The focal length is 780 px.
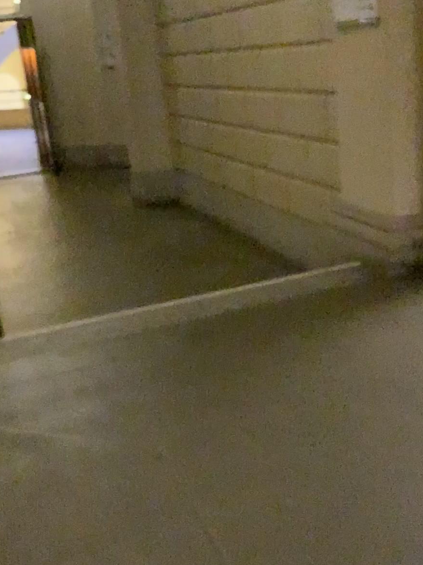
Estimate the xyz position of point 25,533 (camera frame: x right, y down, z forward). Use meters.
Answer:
(-0.48, 0.65, 2.01)

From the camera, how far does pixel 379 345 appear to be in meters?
2.92

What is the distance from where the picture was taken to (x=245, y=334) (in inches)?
125

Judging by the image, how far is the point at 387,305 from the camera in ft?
10.9

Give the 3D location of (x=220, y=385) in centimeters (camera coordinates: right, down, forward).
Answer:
(3, 36, 274)

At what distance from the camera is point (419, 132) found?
364 centimetres

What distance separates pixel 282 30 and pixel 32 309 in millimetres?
2336

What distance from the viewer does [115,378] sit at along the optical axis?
9.51 feet

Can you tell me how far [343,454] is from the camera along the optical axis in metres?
2.20

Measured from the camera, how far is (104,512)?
2.06 meters

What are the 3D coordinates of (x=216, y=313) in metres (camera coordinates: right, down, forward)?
(0.02, 0.14, 3.45)

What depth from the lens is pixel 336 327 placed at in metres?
3.14

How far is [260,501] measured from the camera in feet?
6.66
